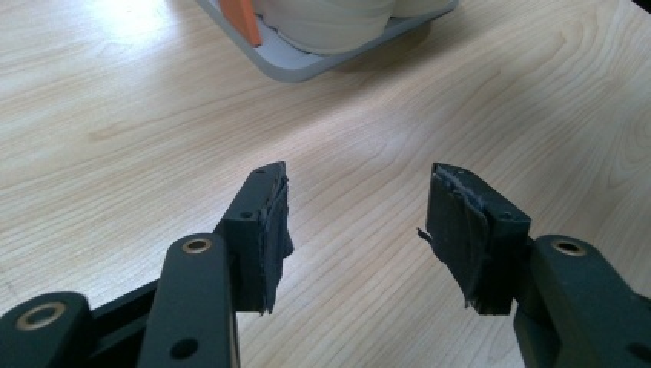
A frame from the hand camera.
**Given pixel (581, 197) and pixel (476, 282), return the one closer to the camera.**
pixel (476, 282)

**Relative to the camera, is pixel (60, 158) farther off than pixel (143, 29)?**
No

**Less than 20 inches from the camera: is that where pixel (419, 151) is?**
Yes

